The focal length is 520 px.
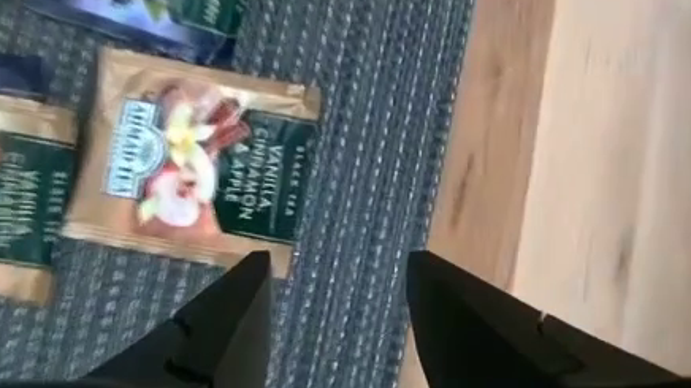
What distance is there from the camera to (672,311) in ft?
0.667

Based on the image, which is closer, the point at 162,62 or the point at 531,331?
the point at 531,331

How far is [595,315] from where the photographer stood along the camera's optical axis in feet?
0.645

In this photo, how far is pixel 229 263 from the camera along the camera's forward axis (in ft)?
0.573

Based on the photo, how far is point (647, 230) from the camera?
0.202 meters

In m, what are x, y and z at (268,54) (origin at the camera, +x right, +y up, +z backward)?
(-0.028, 0.050, -0.182)

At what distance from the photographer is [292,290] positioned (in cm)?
18.0

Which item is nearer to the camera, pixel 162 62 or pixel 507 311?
pixel 507 311

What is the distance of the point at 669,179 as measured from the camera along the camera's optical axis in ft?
0.668

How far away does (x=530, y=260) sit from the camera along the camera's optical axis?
193 mm

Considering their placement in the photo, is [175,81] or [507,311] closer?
[507,311]

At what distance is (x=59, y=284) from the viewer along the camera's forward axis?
0.165m

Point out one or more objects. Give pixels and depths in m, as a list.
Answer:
- tan sachet (192, 174): 0.173 m

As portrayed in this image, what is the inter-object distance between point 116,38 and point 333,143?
8.5 centimetres

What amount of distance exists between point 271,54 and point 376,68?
0.039 m

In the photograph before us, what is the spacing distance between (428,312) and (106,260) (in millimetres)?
121

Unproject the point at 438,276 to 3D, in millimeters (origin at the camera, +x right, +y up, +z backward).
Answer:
(16, -14, -92)

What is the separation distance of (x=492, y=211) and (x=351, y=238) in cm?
5.2
